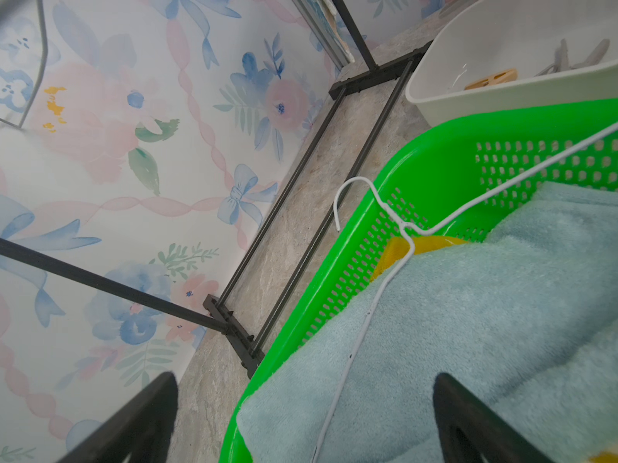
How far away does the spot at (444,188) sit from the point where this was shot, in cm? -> 26.0 centimeters
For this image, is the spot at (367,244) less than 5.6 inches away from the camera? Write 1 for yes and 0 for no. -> 0
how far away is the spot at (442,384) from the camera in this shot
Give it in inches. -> 3.4 inches
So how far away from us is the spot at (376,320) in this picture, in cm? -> 19.1 centimeters
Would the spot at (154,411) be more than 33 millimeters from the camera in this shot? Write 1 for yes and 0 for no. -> 1
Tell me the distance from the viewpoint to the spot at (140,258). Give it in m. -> 0.518 meters
